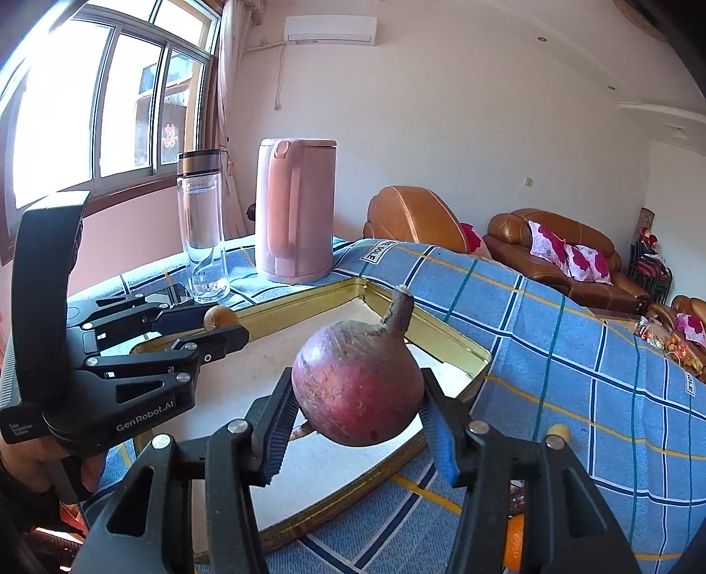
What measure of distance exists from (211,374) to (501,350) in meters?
0.33

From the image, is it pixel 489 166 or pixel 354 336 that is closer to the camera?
pixel 354 336

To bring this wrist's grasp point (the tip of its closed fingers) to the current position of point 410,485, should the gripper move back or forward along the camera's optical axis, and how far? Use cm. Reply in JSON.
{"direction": "forward", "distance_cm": 3.5}

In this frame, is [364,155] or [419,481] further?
[364,155]

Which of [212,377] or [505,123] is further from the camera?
[505,123]

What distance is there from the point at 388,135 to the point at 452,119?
25.07 inches

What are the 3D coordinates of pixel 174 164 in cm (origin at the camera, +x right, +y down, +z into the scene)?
(-121.6, -93.3, 133.0)

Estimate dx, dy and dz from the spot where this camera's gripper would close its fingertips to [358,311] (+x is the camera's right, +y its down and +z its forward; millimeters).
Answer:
(3, -28, 215)

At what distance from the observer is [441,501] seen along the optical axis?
5.90 inches

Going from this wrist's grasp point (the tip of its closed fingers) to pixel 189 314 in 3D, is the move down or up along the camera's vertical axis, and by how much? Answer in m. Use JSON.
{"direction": "up", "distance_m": 0.029}

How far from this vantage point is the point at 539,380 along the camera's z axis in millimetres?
253

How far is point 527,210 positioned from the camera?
7.312 ft

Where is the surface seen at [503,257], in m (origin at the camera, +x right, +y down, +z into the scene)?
(1.230, -0.388, 2.005)

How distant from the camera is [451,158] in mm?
2131

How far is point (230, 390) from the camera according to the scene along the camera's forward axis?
0.719 feet

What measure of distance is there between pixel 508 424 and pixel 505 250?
2.22 metres

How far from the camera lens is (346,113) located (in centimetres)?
194.4

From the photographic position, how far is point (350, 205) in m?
2.38

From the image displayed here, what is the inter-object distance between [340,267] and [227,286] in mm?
192

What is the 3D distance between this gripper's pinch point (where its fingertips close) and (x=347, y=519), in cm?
10.7

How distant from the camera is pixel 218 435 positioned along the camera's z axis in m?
0.07

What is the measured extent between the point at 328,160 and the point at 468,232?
173.2 centimetres

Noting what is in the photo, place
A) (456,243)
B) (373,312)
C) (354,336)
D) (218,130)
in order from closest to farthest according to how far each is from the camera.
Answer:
(354,336) < (373,312) < (456,243) < (218,130)

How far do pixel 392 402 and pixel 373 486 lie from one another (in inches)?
4.47

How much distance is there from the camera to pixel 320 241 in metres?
0.42

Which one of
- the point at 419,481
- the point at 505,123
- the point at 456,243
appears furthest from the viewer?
the point at 505,123

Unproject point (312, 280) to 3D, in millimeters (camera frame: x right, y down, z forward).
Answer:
(-71, -39, 442)
